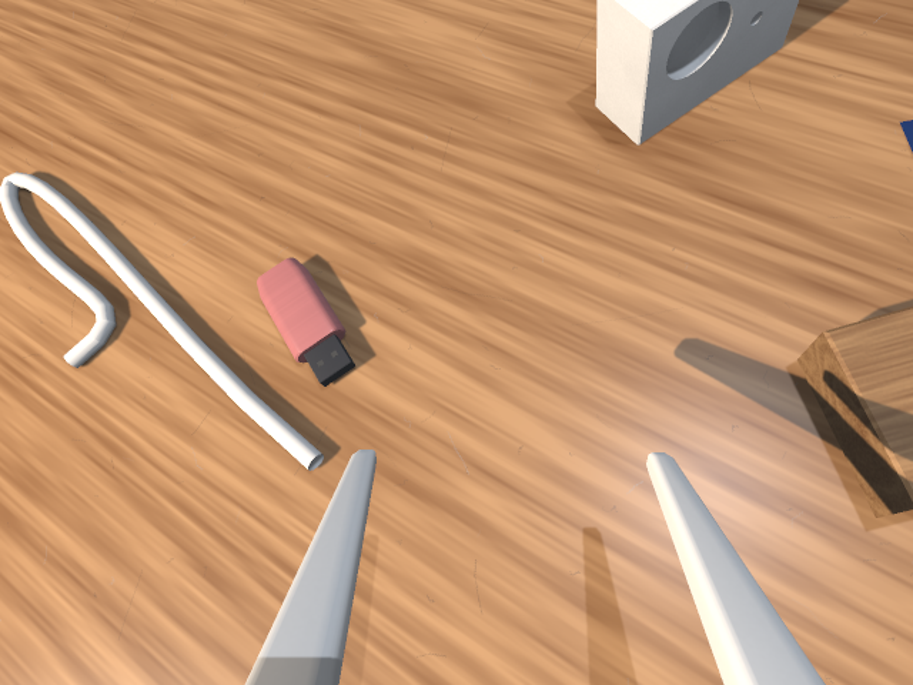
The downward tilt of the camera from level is 66 deg.
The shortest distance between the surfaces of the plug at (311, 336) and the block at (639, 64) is 4.6 inches.
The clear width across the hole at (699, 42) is 0.9 inches.
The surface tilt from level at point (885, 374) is 0 deg.
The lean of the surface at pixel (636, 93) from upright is 1 deg.
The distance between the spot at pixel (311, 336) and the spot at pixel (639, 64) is 5.1 inches.
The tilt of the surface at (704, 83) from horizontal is 90 deg.
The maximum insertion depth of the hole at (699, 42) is 0.2 inches.
